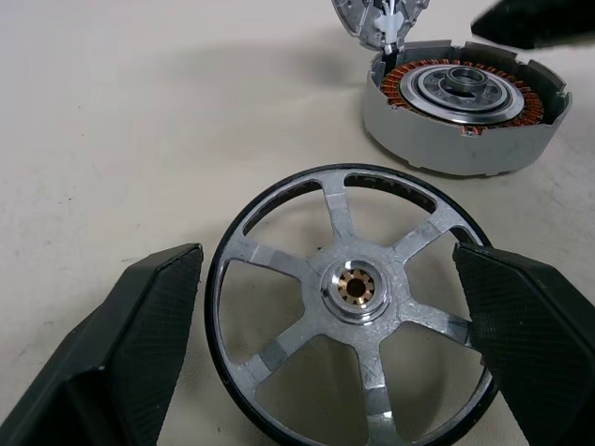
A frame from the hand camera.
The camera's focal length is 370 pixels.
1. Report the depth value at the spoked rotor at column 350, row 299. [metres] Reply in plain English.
Estimated at 0.100 m.
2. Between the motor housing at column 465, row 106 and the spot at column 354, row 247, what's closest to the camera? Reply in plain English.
It's the spot at column 354, row 247.
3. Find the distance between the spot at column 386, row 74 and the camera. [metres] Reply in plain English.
It's about 0.197 m away.
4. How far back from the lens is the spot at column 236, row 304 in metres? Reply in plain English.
Around 0.124 m.
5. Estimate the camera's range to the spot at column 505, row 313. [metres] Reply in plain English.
Its depth is about 0.077 m.
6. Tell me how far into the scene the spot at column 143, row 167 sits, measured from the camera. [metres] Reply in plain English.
Close to 0.173 m.
